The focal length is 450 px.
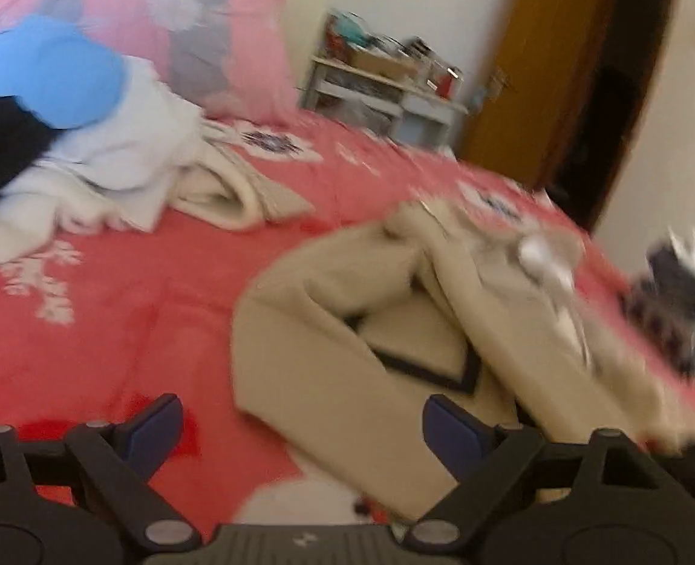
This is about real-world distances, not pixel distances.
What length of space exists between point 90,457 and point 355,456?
20.8cm

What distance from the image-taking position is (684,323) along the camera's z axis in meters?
0.544

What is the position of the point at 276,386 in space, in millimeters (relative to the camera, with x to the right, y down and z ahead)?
(-46, 67, 283)

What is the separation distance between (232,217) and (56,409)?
1.053 feet

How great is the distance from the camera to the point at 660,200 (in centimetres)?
161.5

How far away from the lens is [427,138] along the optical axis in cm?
228.8

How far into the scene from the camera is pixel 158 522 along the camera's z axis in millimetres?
58

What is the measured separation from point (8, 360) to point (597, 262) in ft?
3.626

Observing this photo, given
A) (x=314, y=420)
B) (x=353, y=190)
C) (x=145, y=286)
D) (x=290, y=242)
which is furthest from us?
(x=353, y=190)

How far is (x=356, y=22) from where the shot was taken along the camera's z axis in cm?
220.4

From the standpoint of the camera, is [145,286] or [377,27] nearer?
[145,286]

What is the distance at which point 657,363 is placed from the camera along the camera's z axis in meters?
0.575

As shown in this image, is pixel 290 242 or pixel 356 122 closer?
pixel 290 242

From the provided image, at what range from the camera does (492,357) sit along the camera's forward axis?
353 millimetres

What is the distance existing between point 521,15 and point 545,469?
2.542 meters

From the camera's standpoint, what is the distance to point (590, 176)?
2.571 metres

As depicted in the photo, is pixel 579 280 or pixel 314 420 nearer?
pixel 314 420

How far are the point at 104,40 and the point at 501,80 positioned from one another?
202.2 cm

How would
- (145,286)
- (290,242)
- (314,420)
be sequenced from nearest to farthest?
(314,420) → (145,286) → (290,242)

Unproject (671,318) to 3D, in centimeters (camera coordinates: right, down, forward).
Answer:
(51.8, 5.2, 57.6)

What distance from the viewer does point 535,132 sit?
2378 millimetres

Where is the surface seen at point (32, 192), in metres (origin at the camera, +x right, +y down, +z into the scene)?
(-0.301, -0.091, 0.350)

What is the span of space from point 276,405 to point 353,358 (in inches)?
3.04
